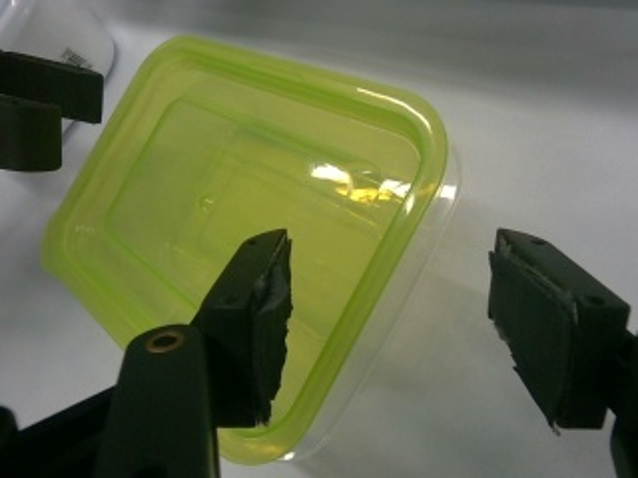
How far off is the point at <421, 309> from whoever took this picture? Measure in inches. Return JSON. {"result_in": 6.0}
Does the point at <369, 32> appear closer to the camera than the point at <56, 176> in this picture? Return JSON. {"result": true}
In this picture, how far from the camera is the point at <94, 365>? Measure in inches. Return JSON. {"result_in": 9.1}
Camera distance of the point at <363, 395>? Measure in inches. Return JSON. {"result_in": 6.1}
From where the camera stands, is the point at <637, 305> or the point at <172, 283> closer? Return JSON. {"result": "point at <637, 305>"}
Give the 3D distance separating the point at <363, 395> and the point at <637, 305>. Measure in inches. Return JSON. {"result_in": 3.6}
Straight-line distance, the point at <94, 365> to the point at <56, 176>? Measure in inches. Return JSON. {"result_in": 5.5}
